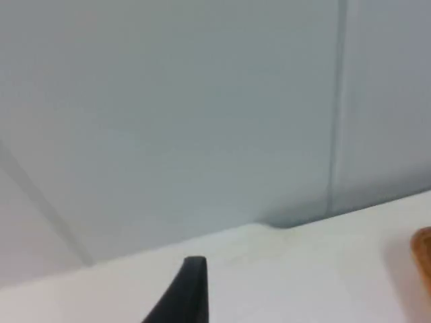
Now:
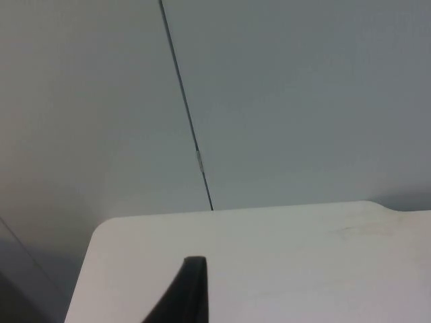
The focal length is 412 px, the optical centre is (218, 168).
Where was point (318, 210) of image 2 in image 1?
[201, 240]
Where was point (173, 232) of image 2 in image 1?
[42, 302]
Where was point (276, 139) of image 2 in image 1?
[134, 184]
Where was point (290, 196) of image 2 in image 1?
[169, 233]
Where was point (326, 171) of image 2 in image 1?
[200, 202]
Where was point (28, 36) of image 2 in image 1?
out of view
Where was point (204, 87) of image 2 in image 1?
[24, 147]
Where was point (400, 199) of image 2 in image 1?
[281, 211]
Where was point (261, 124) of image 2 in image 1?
[111, 172]
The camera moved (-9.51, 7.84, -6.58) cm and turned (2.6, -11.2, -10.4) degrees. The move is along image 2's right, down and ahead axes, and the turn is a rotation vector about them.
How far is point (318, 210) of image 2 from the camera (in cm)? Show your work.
Match in image 1: (201, 240)
Lens distortion: small
Corrected for the turn = (201, 240) rotated by (-2.6, 11.2, 10.4) degrees = (267, 263)
Disparity in y = 263 − 210 = 53 px
Pixels from centre = 263 − 168 = 95 px
Depth = (focal length × move down − pixels from centre × move ahead) ÷ disparity = (412 × 7.84 − 95 × (-6.58)) ÷ 53 = (3230.08 − (-625.1)) ÷ 53 = 3855.18 ÷ 53 = 72.7 cm
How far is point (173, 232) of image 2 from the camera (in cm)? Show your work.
Match in image 1: (42, 302)
Lens distortion: small
Corrected for the turn = (42, 302) rotated by (-2.6, 11.2, 10.4) degrees = (108, 288)
Disparity in x = 108 − 173 = -65 px
Pixels from centre = 108 − 218 = -110 px
Depth = (focal length × move right − pixels from centre × move ahead) ÷ disparity = (412 × (-9.51) − (-110) × (-6.58)) ÷ (-65) = (-3918.12 − 723.8) ÷ (-65) = -4641.92 ÷ (-65) = 71.4 cm
